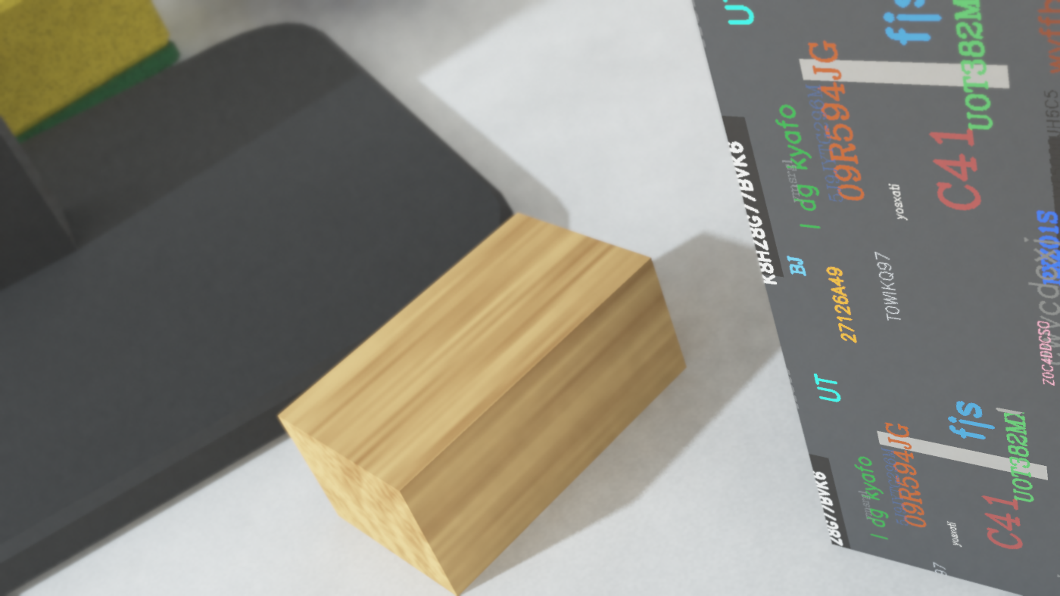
Q: Determine the distance from the block near (488, 395) to the spot at pixel (440, 386). [inches]
A: About 0.4 inches
Q: Give me the range from the camera to the block near (488, 395). [inches]
A: About 7.4 inches
Q: Which is nearer to us in this shot, the spot at pixel (1038, 594) or the spot at pixel (192, 59)?
A: The spot at pixel (1038, 594)
Q: What's the camera depth reading for the spot at pixel (6, 591)? [inches]
A: About 8.8 inches
